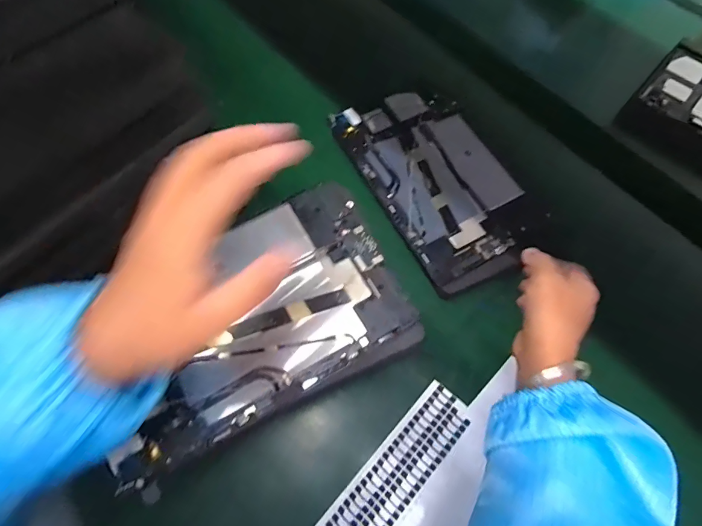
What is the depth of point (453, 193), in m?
0.44
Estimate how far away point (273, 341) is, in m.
0.30
